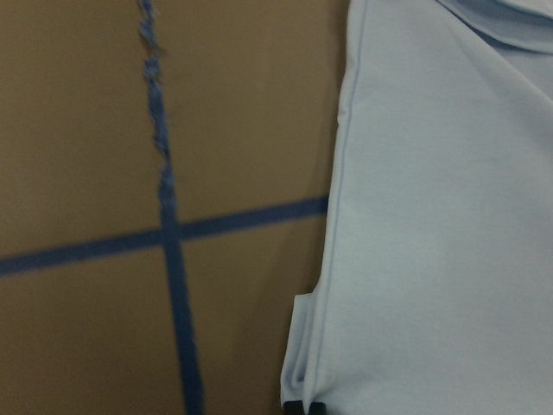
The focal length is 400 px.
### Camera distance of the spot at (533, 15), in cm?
That's 26.9 cm.

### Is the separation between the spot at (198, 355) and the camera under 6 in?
Nope

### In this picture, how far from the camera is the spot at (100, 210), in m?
It's roughly 0.220 m from the lens.

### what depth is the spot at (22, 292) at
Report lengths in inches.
I'd say 8.2 in.

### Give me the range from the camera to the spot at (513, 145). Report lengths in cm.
Its depth is about 24.1 cm.

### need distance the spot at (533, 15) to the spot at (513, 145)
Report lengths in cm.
About 10.2 cm.

